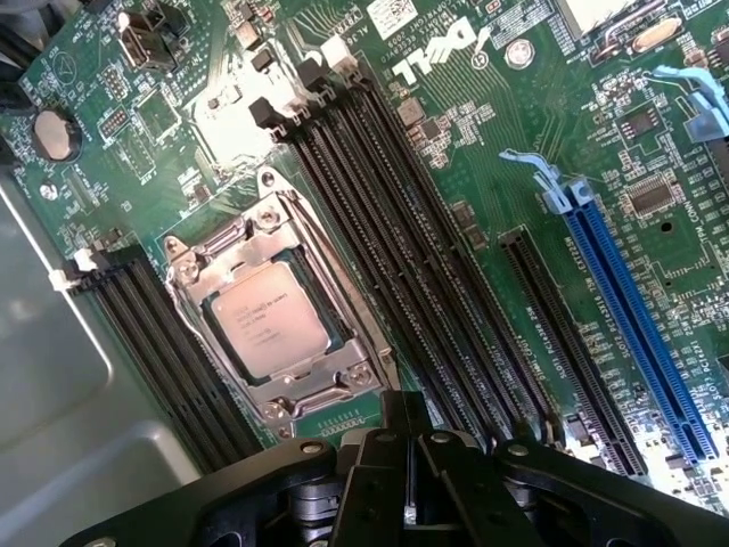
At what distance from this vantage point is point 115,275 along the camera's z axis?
0.196m

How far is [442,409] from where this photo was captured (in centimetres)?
16.4

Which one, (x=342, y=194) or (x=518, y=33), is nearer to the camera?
(x=518, y=33)

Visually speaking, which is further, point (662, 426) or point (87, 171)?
point (87, 171)

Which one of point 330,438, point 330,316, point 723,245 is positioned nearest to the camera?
point 723,245

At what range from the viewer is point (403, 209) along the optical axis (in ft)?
0.490

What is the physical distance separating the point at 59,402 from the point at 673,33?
0.825 ft

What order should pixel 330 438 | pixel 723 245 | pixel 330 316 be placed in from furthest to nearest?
1. pixel 330 438
2. pixel 330 316
3. pixel 723 245

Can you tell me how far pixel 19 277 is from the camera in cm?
19.5

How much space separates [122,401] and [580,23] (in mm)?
233

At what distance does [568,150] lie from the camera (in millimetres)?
133

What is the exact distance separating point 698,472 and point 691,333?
50 mm

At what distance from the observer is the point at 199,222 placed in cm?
18.2

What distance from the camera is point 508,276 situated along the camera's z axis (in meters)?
0.149

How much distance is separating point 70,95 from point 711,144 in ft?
0.754

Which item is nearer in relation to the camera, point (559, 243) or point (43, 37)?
point (559, 243)

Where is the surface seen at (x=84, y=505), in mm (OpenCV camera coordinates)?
(-114, 93, 181)

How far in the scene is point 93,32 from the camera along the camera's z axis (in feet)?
0.571

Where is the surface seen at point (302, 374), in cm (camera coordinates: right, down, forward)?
(-2.4, 3.8, 17.8)

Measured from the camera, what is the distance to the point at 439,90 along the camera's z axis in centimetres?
14.0

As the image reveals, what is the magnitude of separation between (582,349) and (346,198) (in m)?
0.092

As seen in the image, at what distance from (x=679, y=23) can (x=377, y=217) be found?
9.8 centimetres

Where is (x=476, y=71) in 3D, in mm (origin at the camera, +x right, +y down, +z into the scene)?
(34, -63, 135)
